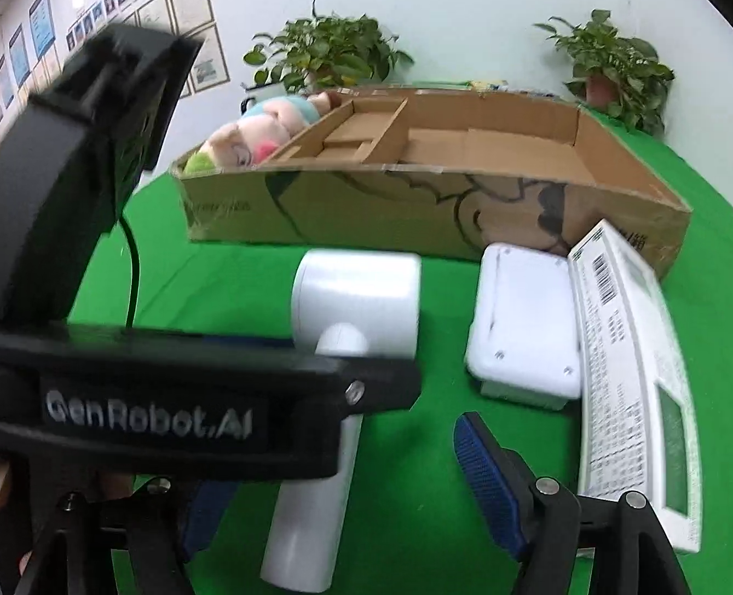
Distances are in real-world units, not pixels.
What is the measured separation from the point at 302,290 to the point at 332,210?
97 millimetres

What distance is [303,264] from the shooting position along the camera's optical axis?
15.7cm

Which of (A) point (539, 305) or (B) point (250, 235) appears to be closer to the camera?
(A) point (539, 305)

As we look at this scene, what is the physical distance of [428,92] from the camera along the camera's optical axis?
419 millimetres

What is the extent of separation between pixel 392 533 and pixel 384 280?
0.364 ft

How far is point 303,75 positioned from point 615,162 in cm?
86.4

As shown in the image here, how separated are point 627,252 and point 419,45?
1107 mm

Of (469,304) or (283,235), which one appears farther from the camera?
(283,235)

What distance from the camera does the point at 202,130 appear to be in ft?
4.571

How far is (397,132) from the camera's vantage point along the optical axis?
1.131 ft

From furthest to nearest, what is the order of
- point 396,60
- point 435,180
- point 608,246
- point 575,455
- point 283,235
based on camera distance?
point 396,60
point 283,235
point 435,180
point 608,246
point 575,455

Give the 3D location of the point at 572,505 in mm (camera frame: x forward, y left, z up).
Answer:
(59, -52, -49)

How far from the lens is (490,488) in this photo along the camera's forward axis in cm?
7.7

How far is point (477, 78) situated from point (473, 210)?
3.377 feet

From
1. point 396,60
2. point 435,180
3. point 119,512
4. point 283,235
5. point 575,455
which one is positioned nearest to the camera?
point 119,512

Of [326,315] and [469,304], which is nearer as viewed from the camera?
[326,315]

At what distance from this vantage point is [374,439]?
0.494ft

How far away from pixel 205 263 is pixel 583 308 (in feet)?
0.902

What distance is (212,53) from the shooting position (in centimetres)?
109.2

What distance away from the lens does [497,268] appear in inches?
7.76

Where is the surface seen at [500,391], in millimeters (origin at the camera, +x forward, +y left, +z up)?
(154, -67, -45)

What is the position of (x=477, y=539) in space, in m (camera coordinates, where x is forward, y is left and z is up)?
(0.110, -0.049, -0.100)

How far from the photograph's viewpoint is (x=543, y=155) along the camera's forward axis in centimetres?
35.3
